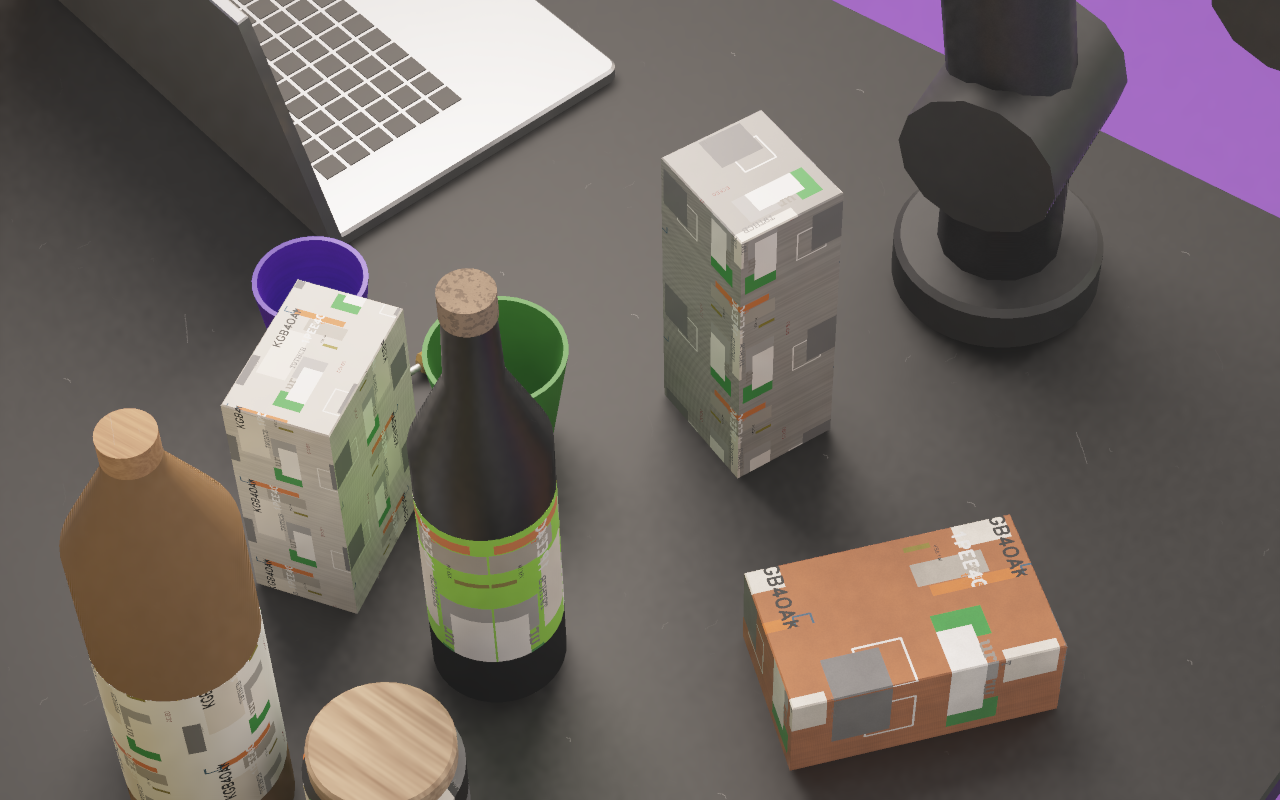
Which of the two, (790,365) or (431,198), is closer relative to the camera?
(790,365)

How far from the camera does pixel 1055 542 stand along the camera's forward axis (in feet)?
5.373

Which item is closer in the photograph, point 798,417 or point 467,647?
point 467,647

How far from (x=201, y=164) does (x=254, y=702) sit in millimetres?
524

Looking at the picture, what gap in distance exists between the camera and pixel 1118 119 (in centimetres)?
309.2

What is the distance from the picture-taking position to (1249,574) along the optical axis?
1.621 m

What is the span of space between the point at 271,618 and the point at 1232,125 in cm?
175.6

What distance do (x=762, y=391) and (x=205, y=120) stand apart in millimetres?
449

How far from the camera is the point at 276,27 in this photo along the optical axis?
1.909 meters

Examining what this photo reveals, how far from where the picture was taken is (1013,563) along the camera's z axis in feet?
5.094

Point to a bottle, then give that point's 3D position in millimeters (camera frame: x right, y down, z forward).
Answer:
(486, 508), at (-78, 55, 1437)

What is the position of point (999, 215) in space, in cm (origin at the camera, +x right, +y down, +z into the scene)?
(21.1, -10.8, 165.2)

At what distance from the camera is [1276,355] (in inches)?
67.95

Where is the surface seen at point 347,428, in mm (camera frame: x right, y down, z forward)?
(-157, 15, 1512)

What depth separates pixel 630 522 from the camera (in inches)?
65.03

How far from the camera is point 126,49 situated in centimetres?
188.2

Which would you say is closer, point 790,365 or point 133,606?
point 133,606

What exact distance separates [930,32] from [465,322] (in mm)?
1909
